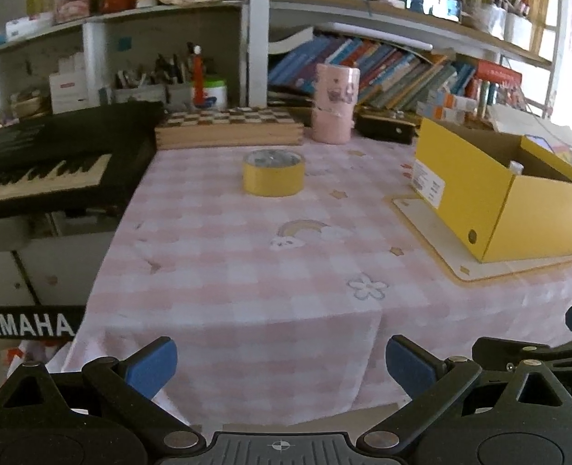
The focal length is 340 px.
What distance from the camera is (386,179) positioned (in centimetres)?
55.9

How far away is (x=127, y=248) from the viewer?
0.359 meters

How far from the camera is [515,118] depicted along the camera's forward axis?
766 mm

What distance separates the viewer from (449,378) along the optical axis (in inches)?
3.12

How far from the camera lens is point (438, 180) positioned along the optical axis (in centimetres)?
45.9

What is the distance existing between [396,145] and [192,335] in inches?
25.08

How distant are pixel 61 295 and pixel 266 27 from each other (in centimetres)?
108.0

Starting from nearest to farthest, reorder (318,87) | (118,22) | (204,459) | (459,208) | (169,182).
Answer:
(204,459), (459,208), (169,182), (318,87), (118,22)

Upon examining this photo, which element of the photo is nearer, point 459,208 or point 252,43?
point 459,208

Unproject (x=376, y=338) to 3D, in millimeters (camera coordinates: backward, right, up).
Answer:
(-318, 89, -104)

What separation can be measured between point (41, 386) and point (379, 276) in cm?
31.8

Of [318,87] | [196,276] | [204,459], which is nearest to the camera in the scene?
[204,459]

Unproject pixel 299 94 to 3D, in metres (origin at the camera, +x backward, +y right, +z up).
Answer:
(-0.827, 0.035, 0.353)

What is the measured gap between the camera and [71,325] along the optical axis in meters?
0.761

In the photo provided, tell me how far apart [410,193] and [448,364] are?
0.461 metres

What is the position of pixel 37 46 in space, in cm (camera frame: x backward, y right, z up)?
(-77.5, -80.2, 63.0)

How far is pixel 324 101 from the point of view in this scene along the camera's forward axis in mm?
661

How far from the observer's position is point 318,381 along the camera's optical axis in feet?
1.130

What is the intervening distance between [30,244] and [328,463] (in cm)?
119.8

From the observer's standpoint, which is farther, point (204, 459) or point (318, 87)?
point (318, 87)

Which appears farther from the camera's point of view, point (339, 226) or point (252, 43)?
point (252, 43)

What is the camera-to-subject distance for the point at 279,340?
296 mm

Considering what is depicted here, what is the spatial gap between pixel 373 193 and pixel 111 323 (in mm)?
398
